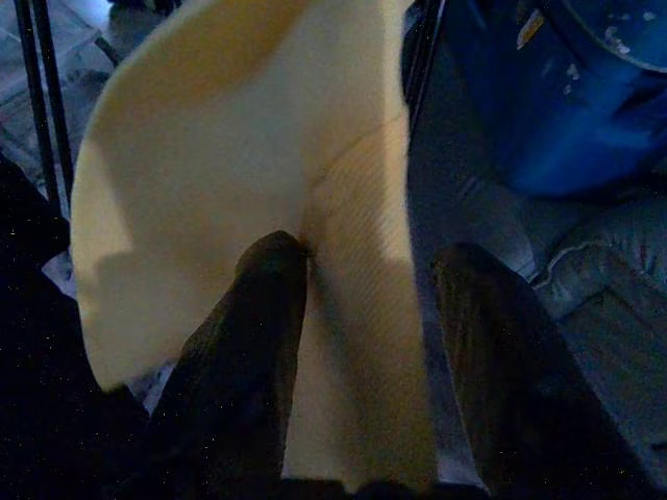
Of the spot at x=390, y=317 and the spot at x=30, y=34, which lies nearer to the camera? The spot at x=390, y=317.
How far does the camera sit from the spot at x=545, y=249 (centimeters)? 49.2 centimetres.
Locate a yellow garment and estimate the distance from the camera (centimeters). x=260, y=156, 10.4 centimetres
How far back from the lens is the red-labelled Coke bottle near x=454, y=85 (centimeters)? Not in view.
